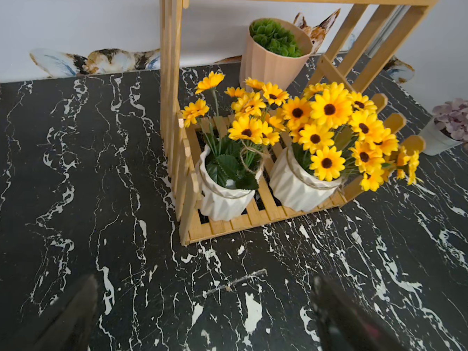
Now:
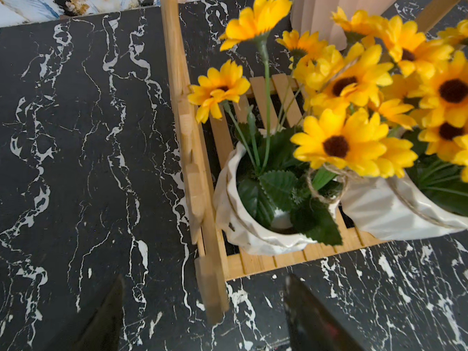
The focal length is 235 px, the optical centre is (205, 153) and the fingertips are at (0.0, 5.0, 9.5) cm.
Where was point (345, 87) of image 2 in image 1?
[249, 111]
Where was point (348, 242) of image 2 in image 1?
[276, 211]
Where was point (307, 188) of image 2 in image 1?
[243, 167]
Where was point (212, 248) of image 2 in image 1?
[188, 197]
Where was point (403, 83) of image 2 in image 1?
[279, 110]
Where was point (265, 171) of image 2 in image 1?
[219, 155]
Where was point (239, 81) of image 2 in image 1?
[204, 106]
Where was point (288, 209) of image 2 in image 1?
[235, 179]
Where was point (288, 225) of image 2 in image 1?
[234, 188]
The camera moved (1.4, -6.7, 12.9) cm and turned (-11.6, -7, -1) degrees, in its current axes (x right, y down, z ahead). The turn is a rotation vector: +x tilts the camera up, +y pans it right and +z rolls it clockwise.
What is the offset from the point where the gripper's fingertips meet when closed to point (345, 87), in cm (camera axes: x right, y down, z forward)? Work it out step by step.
Match in image 1: (249, 111)
Lens distortion: small
Corrected for the turn = (249, 111) rotated by (11.6, 7, 1) degrees = (285, 58)
Parallax in x = 285 − 345 = -60 px
Pixels from centre = 285 − 205 = 80 px
Depth = (focal length × move right − pixels from centre × move ahead) / parallax = (235 × 1.4 − 80 × 12.9) / (-60) = (329 − 1032) / (-60) = -703 / (-60) = 11.7 cm
Right of the camera ≈ 7.0 cm
Down from the camera ≈ -3.1 cm
Offset = (right, down, depth) − fingertips = (7.0, -3.1, 11.7) − (0.0, 5.0, 9.5) = (7.0, -8.1, 2.2) cm
Between the fingers? no
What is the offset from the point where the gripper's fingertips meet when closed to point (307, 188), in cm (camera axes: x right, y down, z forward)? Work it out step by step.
Match in image 1: (243, 167)
Lens distortion: small
Corrected for the turn = (243, 167) rotated by (11.6, 7, 1) degrees = (274, 120)
Parallax in y = 120 − 188 = -68 px
Pixels from centre = 120 − 153 = -33 px
Depth = (focal length × move down − pixels from centre × move ahead) / parallax = (235 × (-6.7) − (-33) × 12.9) / (-68) = (-1574.5 − (-425.7)) / (-68) = -1148.8 / (-68) = 16.9 cm
Right of the camera ≈ 7.3 cm
Down from the camera ≈ 2.3 cm
Offset = (right, down, depth) − fingertips = (7.3, 2.3, 16.9) − (0.0, 5.0, 9.5) = (7.3, -2.7, 7.4) cm
Between the fingers? no
